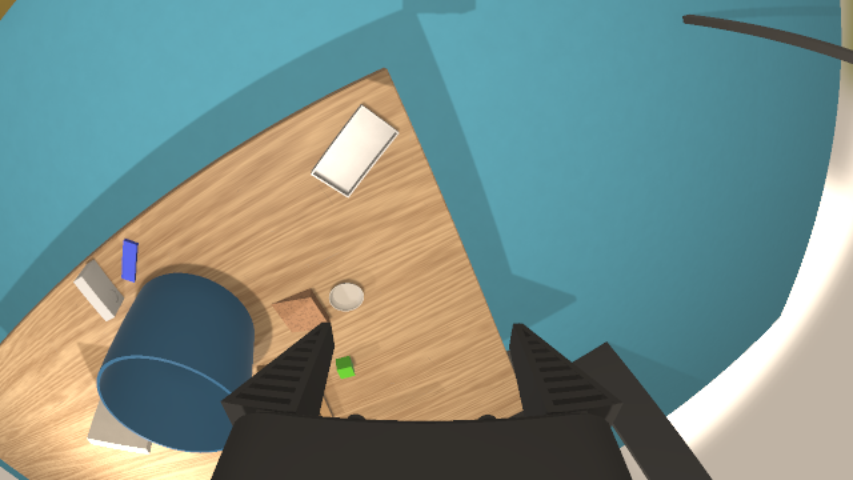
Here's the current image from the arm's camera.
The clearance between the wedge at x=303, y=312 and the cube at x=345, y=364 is 88 mm.
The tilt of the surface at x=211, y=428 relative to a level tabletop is 89°.
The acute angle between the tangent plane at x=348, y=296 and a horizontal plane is 2°.
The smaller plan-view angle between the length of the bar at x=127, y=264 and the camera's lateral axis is 62°.
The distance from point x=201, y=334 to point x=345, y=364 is 261 mm.
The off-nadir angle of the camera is 34°.
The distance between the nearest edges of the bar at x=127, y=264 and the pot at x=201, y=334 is 15 mm.
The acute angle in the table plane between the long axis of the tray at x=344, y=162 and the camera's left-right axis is 49°.
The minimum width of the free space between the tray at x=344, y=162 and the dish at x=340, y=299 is 130 mm.
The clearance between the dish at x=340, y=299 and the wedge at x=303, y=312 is 16 mm.
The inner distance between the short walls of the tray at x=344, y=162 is 97 mm.
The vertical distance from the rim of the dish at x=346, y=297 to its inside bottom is 8 mm.
